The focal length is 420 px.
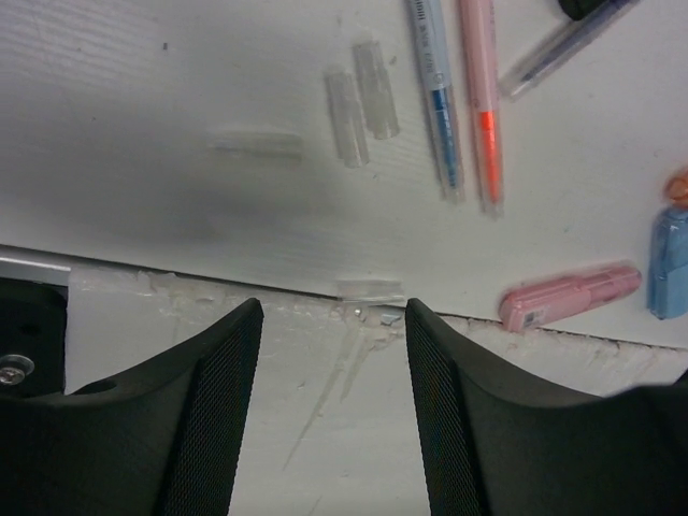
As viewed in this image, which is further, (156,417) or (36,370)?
(36,370)

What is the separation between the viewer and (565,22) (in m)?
0.155

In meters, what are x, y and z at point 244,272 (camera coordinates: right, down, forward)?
(-0.046, 0.005, 0.183)

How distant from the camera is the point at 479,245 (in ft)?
0.675

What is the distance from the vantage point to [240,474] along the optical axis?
260 millimetres

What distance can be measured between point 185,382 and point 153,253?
10.4 centimetres

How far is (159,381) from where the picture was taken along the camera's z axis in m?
0.075

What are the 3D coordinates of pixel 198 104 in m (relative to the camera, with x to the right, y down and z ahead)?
(-0.052, -0.053, 0.142)

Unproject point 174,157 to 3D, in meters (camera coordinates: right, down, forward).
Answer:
(-0.063, -0.037, 0.150)

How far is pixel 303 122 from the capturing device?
0.504ft

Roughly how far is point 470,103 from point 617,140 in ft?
0.267

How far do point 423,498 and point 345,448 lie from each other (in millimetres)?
114

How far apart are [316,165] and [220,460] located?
108mm

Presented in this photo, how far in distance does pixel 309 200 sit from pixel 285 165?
0.018 metres

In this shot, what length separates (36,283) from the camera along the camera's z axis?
0.524ft

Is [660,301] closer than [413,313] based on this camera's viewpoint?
No

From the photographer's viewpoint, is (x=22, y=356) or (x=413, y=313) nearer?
(x=413, y=313)

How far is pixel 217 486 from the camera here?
0.098m

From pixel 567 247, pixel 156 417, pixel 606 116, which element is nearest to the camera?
pixel 156 417

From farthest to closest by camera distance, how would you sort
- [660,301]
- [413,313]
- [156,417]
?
[660,301], [413,313], [156,417]

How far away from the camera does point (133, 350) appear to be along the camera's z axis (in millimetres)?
186

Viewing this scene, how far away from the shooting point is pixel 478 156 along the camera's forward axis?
17.6 centimetres

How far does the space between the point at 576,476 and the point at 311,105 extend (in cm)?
13.8
